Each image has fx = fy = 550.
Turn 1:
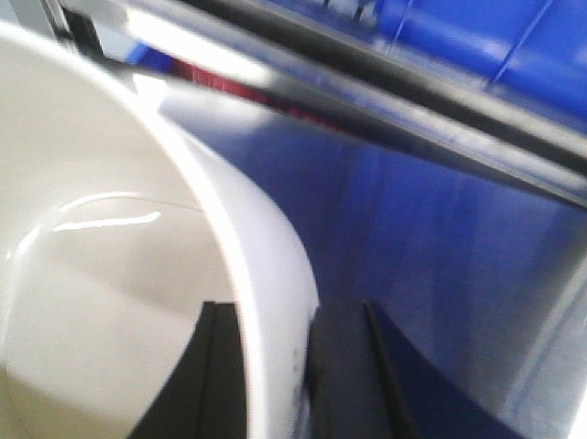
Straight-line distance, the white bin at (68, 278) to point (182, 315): 1.6 inches.
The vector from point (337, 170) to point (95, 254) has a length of 12.5 inches.
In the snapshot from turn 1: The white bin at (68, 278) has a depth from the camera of 7.4 inches.
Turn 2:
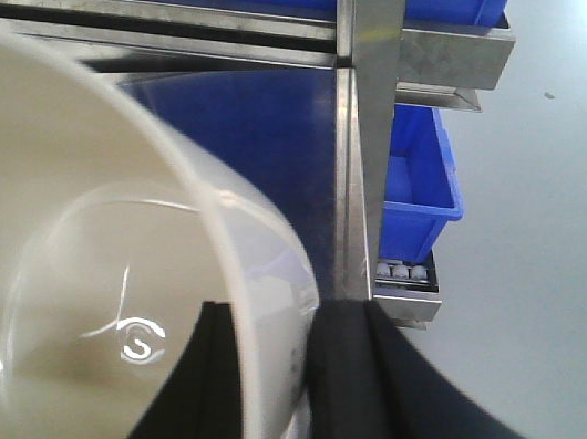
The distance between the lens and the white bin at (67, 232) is 6.7 inches.
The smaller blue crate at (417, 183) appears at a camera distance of 47.0 inches.
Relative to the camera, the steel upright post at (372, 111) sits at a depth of 23.2 inches.
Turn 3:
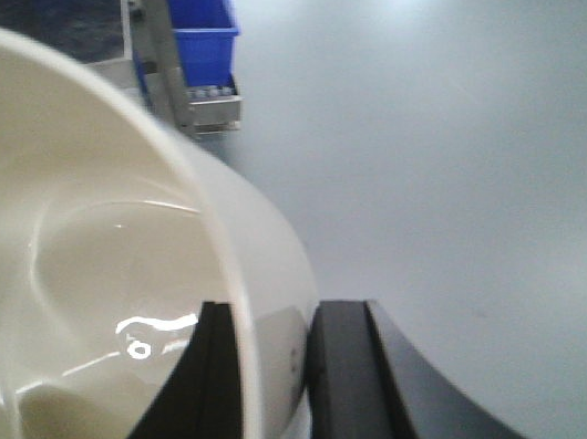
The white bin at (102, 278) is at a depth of 6.8 inches.
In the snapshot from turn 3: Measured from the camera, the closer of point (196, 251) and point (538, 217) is point (196, 251).
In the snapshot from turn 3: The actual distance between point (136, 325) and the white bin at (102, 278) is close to 0.7 inches.
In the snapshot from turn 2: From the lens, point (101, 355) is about 6.8 inches away.
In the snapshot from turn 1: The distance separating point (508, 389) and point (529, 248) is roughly 4.6 inches.
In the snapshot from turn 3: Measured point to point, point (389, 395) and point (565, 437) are 48.6 inches apart.
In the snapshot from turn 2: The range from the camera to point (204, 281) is 6.8 inches.
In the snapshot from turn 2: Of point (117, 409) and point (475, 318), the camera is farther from point (475, 318).
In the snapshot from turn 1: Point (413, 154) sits 19.7 inches from the camera.
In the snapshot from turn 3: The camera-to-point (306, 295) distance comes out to 5.0 inches.
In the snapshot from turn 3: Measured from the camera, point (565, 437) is 44.5 inches away.
